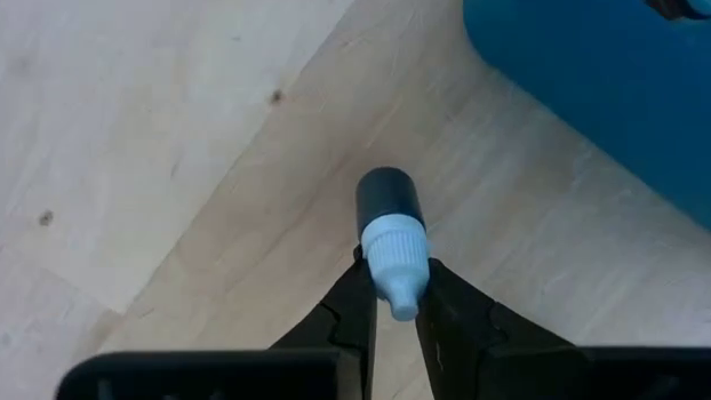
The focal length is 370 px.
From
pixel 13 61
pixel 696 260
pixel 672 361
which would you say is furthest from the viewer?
pixel 696 260

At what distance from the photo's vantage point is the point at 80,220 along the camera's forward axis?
0.114m

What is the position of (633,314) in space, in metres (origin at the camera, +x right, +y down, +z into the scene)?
(0.102, 0.042, 0.134)

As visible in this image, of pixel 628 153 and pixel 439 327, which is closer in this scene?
pixel 439 327

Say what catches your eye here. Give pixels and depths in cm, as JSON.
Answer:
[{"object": "pale blue-white dropper cap", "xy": [390, 236], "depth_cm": 9.3}]

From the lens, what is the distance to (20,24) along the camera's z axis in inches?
4.02

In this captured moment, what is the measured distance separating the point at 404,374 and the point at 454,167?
0.246ft

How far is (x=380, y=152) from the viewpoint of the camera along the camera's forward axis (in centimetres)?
11.6

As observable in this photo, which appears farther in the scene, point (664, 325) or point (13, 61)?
point (664, 325)

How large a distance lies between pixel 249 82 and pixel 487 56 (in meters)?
0.072

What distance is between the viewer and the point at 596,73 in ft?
0.377

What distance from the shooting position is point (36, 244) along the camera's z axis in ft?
0.374

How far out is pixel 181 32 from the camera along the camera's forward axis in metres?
0.105

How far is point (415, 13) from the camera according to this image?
109 millimetres

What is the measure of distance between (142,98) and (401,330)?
111 millimetres

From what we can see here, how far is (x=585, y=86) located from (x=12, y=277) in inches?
7.49

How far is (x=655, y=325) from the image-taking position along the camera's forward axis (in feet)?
0.443

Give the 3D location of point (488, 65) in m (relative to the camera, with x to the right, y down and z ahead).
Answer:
(0.041, -0.041, 0.113)
